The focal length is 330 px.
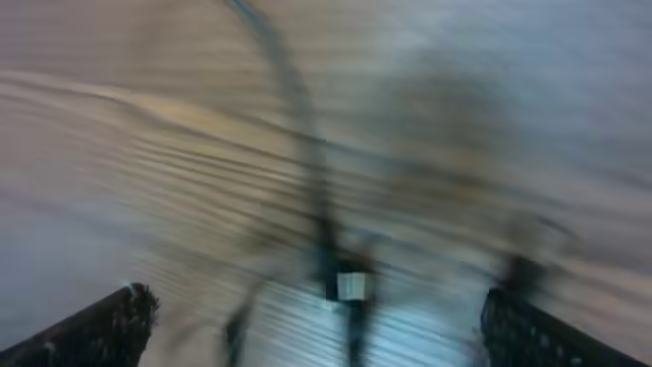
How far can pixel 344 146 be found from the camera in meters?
0.13

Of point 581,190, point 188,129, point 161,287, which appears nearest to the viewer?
point 581,190

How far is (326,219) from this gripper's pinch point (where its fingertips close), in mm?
51

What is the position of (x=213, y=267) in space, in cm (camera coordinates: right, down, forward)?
(-5.6, 4.4, 16.9)

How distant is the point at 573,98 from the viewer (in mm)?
104

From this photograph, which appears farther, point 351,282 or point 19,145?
point 19,145

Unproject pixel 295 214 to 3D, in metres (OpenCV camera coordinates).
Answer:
(-0.012, 0.015, 0.147)

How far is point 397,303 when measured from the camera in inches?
5.39

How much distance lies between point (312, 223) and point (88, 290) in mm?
167

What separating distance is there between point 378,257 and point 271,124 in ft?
0.24

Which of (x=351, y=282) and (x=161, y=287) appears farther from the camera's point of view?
(x=161, y=287)

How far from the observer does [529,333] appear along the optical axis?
75 mm

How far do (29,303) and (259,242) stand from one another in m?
0.21

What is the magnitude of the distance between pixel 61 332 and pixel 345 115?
0.11 metres

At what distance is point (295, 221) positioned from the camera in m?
0.15

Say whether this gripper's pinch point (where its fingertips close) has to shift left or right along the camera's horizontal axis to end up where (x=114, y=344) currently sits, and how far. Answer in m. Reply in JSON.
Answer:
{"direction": "left", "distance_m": 0.047}

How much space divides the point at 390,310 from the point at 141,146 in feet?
0.48

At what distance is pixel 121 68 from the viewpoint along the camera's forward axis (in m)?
0.17

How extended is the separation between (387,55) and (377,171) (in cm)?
4.4

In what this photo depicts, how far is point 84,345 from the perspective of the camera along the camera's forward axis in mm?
65

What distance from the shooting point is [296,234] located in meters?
0.15

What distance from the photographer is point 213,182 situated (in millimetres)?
159

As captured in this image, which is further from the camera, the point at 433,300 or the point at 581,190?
the point at 433,300

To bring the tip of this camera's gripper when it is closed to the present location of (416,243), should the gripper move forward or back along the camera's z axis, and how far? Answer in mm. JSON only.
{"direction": "forward", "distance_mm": 35}

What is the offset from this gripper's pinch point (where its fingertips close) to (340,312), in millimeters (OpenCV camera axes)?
(8, 23, 52)

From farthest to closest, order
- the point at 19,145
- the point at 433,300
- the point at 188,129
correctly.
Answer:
the point at 19,145 > the point at 188,129 > the point at 433,300

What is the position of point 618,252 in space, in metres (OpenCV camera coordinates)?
(0.097, 0.023, 0.107)
